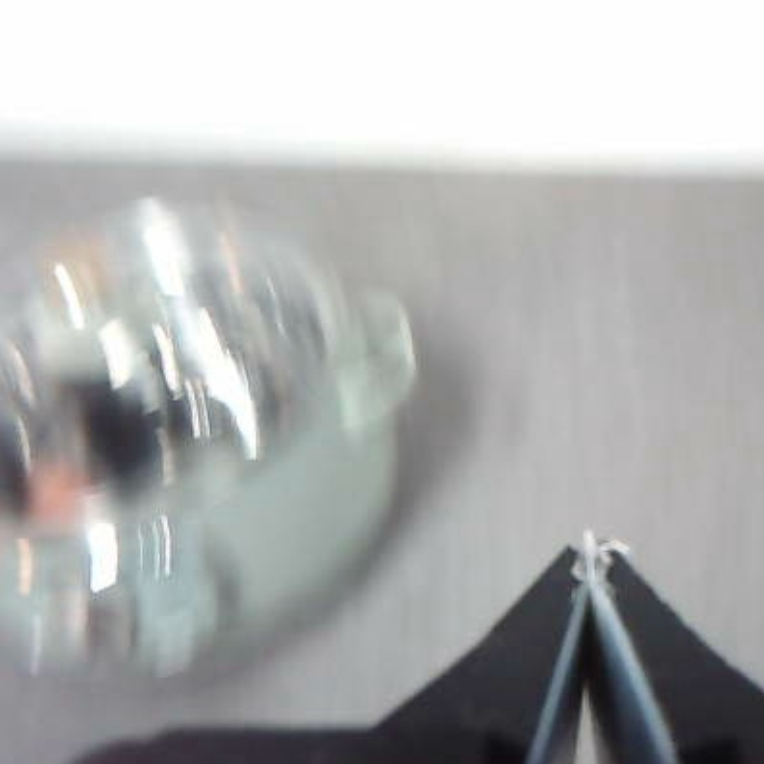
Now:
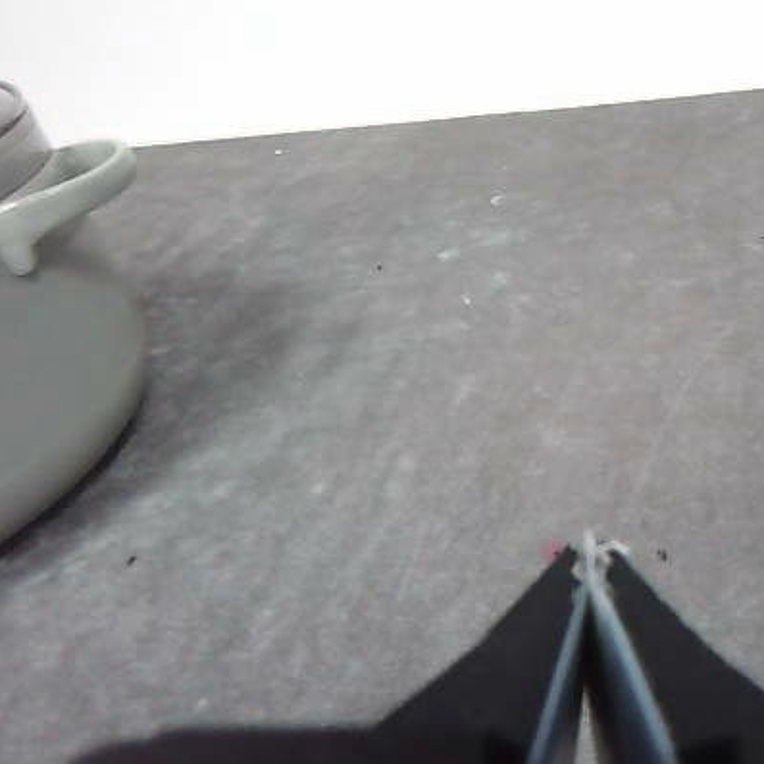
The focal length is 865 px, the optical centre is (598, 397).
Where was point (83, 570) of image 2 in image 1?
[375, 599]
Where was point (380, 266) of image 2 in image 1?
[533, 341]
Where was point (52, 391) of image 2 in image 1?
[360, 491]
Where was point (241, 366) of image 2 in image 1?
[445, 434]
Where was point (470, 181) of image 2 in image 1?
[598, 249]
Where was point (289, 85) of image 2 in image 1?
[448, 122]
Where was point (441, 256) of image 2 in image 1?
[579, 338]
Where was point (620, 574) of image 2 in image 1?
on the gripper
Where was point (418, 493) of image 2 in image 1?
hidden
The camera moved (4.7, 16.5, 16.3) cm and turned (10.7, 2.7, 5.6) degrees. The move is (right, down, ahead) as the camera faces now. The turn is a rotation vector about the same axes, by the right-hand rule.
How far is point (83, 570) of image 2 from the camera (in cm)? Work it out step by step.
Same point in image 1: (375, 599)
Lens distortion: small
Without the rotation = (375, 599) rotated by (-10.7, -2.7, -5.6) degrees = (345, 809)
Parallax in x = 345 - 83 = 262 px
Pixels from centre = 345 - 598 = -253 px
Depth = (focal length · move right - pixels from centre · move ahead) / parallax = (865 · 4.7 - (-253) · 16.3) / 262 = (4065.5 - (-4123.9)) / 262 = 8189.4 / 262 = 31.3 cm
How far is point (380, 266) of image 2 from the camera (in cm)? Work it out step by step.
Same point in image 1: (533, 341)
Lens distortion: small
Without the rotation = (533, 341) rotated by (-10.7, -2.7, -5.6) degrees = (494, 512)
Parallax in y = 512 - 266 = 246 px
Pixels from centre = 512 - 397 = 115 px
Depth = (focal length · move down - pixels from centre · move ahead) / parallax = (865 · 16.5 - 115 · 16.3) / 246 = (14272.5 - 1874.5) / 246 = 12398 / 246 = 50.4 cm
